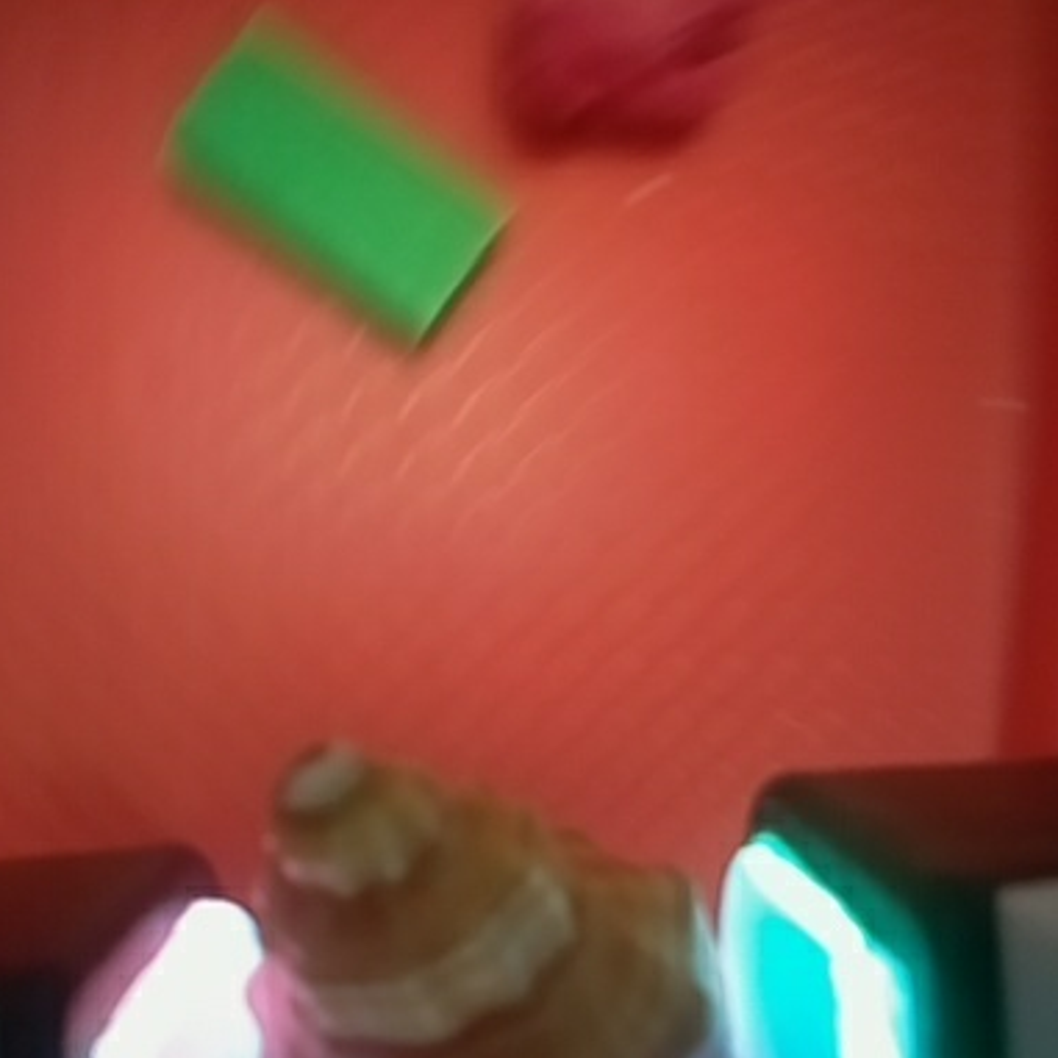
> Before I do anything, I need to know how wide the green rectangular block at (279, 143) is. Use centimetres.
Around 3.2 centimetres across.
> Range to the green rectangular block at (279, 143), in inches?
Approximately 6.5 inches.
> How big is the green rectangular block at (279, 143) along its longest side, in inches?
Looks like 2.4 inches.
